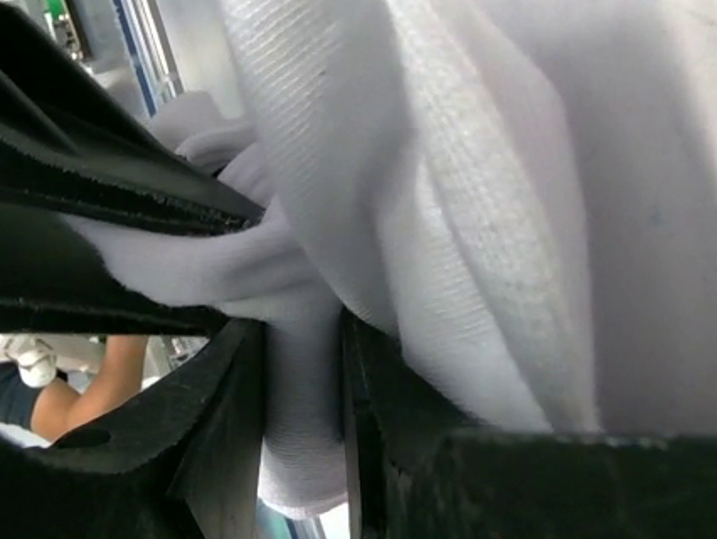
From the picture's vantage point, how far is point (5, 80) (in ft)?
0.352

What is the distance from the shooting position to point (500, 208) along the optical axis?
0.070 metres

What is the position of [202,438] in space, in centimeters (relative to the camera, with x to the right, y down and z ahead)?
(-1.8, 1.9, 7.6)

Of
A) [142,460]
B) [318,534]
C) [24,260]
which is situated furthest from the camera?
[318,534]

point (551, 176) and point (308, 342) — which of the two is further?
point (308, 342)

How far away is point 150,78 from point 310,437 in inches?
9.99

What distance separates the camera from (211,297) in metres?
0.118

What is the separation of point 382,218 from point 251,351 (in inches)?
1.48

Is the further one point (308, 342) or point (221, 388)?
point (308, 342)

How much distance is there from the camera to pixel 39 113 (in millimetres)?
106

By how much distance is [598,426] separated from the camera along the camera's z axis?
87mm

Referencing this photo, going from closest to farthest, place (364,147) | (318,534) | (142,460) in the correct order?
(142,460) → (364,147) → (318,534)

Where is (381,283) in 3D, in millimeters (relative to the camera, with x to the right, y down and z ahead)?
(3, 2, 104)

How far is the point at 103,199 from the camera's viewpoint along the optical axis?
10.9 cm

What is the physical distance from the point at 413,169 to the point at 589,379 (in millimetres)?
33

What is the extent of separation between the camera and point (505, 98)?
68 millimetres

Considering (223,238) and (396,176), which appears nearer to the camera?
(396,176)

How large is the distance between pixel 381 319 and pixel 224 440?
0.035 m

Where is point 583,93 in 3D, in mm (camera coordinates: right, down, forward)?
(23, -18, 68)

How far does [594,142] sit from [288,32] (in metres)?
0.036

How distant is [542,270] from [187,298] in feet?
0.225

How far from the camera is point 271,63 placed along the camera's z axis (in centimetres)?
7.8

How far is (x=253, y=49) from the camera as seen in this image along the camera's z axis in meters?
0.078
